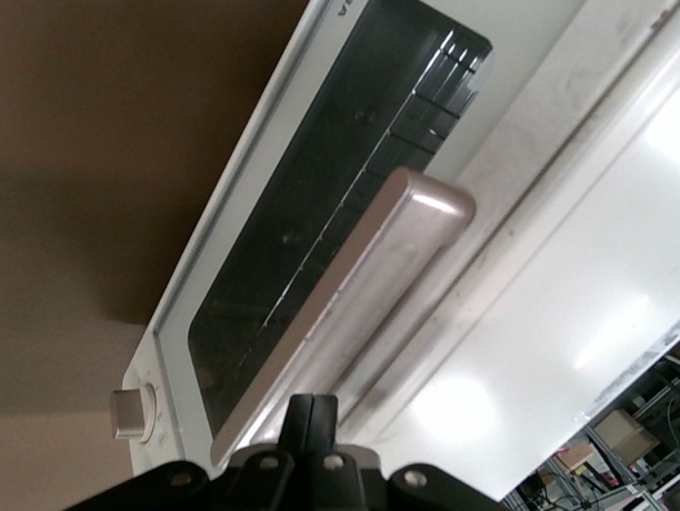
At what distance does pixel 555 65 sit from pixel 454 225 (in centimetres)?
5.3

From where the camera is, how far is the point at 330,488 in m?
0.099

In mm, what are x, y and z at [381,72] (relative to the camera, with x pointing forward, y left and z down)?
(214, -18, -80)

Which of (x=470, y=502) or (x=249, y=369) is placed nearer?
(x=470, y=502)

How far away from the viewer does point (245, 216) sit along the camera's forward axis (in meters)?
0.284

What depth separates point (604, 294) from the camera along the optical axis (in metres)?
0.187

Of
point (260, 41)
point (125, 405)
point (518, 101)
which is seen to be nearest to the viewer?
point (518, 101)

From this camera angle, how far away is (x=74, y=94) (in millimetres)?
256

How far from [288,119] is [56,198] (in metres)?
0.144

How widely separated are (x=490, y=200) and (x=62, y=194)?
250mm

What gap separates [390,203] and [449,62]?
7.1 cm

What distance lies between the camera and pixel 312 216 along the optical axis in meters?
0.279

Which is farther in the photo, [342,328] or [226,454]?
[226,454]

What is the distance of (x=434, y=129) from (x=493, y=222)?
84 millimetres

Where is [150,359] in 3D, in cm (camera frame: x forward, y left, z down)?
(33.3, 12.6, 6.9)

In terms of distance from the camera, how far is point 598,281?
17.7cm

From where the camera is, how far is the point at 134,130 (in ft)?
0.924

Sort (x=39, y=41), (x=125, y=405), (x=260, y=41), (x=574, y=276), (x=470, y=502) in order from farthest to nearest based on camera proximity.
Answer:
1. (x=125, y=405)
2. (x=260, y=41)
3. (x=39, y=41)
4. (x=574, y=276)
5. (x=470, y=502)

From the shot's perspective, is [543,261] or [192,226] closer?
[543,261]

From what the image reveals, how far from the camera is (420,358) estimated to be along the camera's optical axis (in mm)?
161

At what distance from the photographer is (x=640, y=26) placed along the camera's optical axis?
12.0 centimetres

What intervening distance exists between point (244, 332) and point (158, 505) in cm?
20.6

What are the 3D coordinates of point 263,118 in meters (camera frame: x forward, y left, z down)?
(0.278, 0.043, -0.077)
